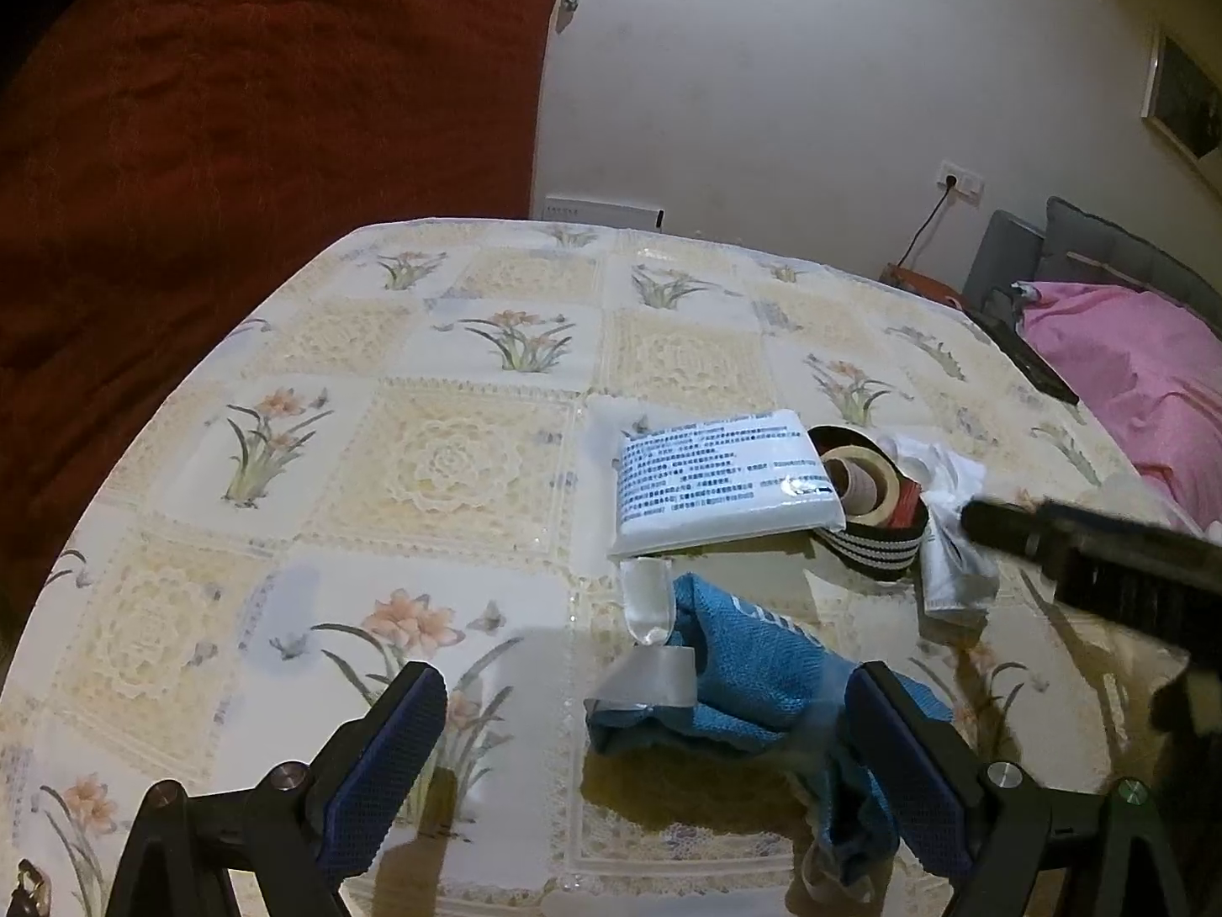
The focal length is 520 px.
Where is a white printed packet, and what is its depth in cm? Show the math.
Position in the image: (695, 484)
Edge pixels: (617, 494), (823, 468)
Size in pixels = √((823 - 617)² + (494 - 468)²) = 208 px
Real size ≈ 7.4 cm
Depth = focal length · real size / size in pixels = 520 · 7.4 / 208 = 18.5 cm
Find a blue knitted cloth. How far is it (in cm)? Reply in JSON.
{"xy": [769, 685], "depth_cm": 11.7}
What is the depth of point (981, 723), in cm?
15.9
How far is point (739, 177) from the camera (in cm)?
140.7
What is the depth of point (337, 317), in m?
0.272
